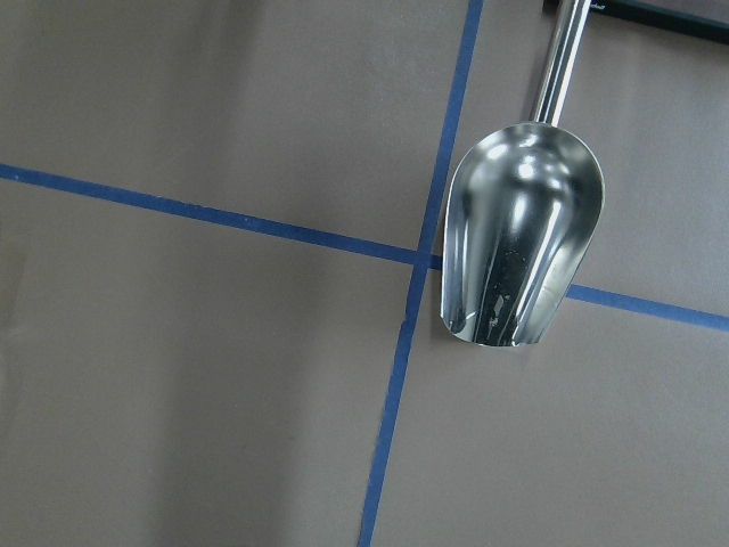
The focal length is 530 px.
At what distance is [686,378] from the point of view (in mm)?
369

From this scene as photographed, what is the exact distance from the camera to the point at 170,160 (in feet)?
1.21

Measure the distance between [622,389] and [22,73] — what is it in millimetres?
476

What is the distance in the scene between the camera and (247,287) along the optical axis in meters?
0.36

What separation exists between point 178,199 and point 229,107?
0.07 meters

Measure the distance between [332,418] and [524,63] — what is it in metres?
0.29

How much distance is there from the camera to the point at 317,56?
37.5 centimetres

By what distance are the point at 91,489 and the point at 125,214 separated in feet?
0.62

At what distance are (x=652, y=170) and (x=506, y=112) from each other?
11.2 centimetres

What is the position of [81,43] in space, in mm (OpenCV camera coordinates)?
(-201, -161, 371)

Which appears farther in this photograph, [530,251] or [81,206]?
[81,206]

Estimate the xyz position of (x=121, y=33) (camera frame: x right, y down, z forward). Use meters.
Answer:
(-0.173, -0.169, 0.372)

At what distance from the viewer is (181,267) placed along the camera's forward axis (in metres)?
0.36

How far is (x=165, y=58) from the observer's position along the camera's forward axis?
1.220 feet

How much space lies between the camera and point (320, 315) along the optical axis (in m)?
0.36

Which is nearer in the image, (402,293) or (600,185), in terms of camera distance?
(600,185)

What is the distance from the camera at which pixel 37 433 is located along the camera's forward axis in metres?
0.36

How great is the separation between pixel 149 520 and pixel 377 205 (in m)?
0.26

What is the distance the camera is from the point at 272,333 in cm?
36.3

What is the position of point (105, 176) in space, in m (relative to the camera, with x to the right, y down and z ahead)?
(-0.181, -0.067, 0.366)

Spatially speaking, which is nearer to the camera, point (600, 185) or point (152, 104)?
point (600, 185)
